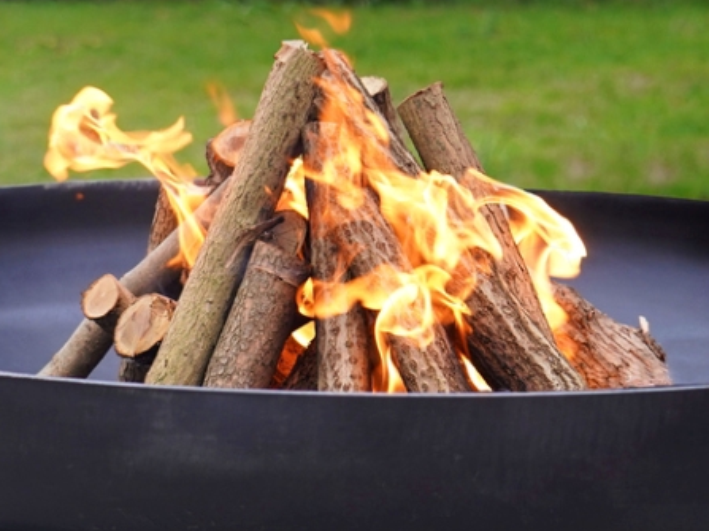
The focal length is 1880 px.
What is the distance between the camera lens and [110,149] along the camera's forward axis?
2.48 m

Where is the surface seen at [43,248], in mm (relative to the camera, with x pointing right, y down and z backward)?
(-463, -26, -2795)

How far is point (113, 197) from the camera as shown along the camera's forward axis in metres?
2.83

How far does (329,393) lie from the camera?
5.29ft

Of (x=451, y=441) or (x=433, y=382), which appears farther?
(x=433, y=382)

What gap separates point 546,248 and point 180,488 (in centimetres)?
98

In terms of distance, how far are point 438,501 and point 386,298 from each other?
453 millimetres

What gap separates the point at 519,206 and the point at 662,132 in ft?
13.7

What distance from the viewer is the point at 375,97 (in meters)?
2.34

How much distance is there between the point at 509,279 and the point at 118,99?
5.16 metres

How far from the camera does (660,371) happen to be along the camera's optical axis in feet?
7.75

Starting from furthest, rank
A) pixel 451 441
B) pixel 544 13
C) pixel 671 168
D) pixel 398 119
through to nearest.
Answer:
pixel 544 13 > pixel 671 168 > pixel 398 119 > pixel 451 441

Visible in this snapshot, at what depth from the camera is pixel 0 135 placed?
6.77m

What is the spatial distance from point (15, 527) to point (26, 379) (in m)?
0.18

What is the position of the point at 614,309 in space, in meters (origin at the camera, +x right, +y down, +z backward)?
(0.38, 0.07, -2.75)

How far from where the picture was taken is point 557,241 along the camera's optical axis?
8.26 ft

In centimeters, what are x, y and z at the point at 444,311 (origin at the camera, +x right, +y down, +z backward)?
(10, 5, -214)

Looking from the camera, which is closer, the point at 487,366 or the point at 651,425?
the point at 651,425

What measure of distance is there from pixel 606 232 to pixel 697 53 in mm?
5032

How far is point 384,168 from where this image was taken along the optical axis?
222cm

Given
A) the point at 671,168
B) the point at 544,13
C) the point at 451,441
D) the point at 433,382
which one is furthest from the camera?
the point at 544,13

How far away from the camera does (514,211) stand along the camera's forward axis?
2.53m

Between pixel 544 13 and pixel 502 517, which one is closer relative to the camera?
pixel 502 517
